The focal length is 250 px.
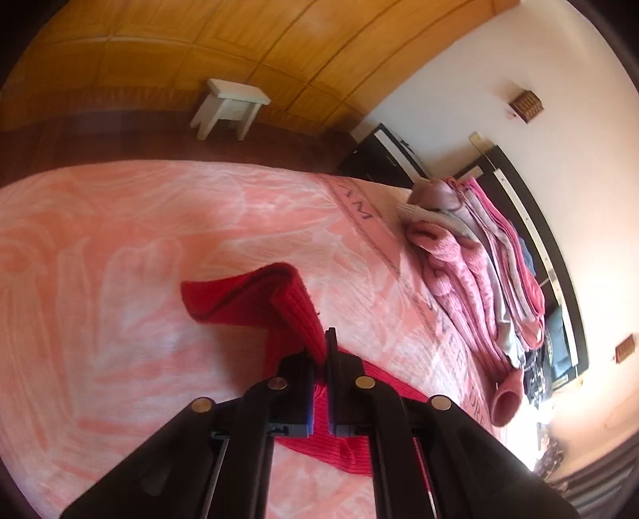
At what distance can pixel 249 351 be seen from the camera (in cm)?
15.9

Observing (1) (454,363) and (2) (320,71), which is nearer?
(1) (454,363)

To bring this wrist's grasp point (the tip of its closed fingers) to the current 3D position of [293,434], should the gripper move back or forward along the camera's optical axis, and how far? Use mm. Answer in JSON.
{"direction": "back", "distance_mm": 71}

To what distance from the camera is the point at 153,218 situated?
164 mm

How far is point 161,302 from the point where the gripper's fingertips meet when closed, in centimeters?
10.4

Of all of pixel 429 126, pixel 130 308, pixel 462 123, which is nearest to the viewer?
pixel 130 308

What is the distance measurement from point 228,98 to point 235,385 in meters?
1.035

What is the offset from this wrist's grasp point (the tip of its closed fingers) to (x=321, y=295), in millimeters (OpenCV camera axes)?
(3, -11, 109)

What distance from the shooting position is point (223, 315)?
0.121m

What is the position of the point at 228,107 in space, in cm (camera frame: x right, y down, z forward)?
(-38.6, -70.5, 82.7)

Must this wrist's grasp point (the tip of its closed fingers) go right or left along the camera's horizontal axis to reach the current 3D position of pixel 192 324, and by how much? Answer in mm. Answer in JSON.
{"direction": "left", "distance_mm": 83}

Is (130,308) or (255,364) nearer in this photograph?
(130,308)

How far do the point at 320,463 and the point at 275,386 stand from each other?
0.127 metres

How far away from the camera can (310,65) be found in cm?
100.7

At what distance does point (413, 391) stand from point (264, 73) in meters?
1.392

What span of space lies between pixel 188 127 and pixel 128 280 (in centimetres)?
109.0

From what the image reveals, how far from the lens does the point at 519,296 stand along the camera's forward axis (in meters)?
0.377

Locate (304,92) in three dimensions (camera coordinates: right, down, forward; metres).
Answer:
(-0.083, -1.083, 1.191)

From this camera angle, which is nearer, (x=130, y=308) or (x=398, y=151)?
(x=130, y=308)

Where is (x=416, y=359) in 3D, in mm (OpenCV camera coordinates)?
(127, 114, 286)

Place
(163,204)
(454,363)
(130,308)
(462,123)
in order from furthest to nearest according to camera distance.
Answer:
(462,123)
(454,363)
(163,204)
(130,308)

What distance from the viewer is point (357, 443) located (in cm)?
16.5

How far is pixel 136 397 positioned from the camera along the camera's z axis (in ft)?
0.308

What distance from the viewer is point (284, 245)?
250 millimetres

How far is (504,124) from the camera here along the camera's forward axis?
113.7 centimetres

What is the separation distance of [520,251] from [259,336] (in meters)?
0.501

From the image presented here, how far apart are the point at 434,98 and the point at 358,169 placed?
0.905m
